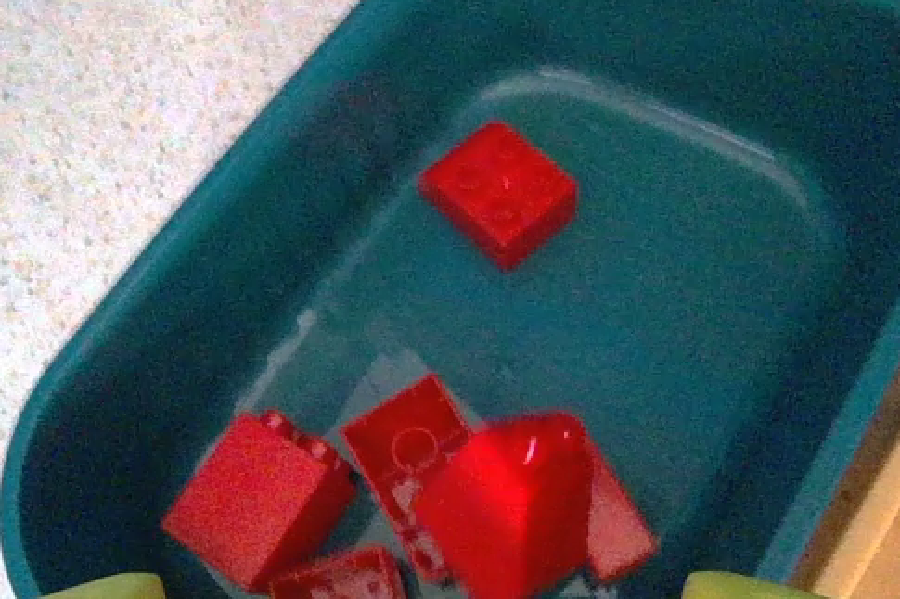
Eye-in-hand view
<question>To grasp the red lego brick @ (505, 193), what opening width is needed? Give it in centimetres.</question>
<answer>4.3 centimeters.</answer>
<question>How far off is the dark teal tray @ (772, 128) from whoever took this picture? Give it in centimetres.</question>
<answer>22.6 centimeters.</answer>
